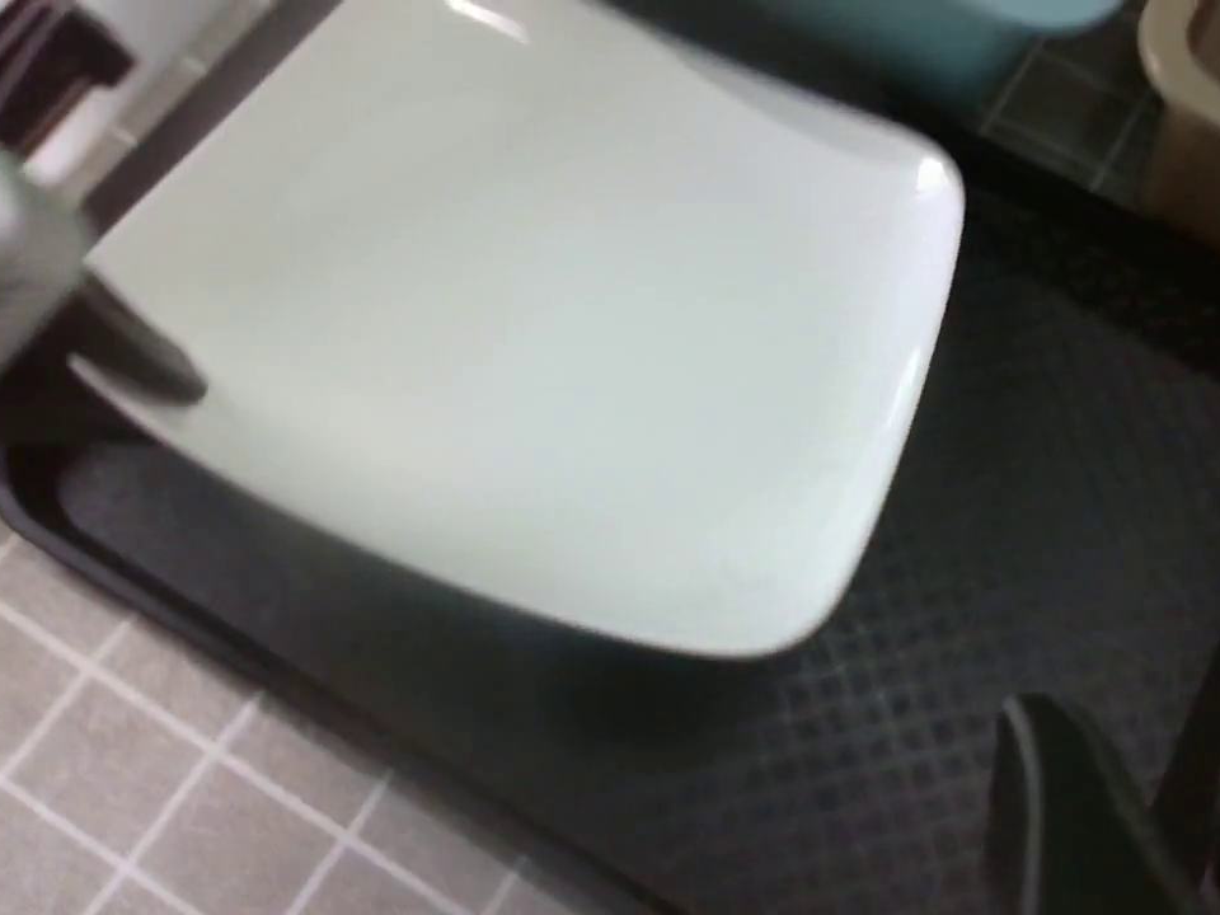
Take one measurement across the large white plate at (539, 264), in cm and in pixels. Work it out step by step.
Real size ≈ 25.2 cm
Edge pixels: (187, 159), (900, 447)
Size in the image = √((900 - 187)² + (447 - 159)²) = 769 px
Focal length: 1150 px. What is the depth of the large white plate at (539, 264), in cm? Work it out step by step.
Depth = focal length × real size / size in the image = 1150 × 25.2 / 769 = 37.7 cm
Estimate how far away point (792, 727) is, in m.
0.365
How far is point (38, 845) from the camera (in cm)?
33.6
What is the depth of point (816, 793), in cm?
35.8
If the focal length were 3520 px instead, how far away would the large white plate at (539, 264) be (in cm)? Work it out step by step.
Depth = focal length × real size / size in the image = 3520 × 25.2 / 769 = 115.3 cm
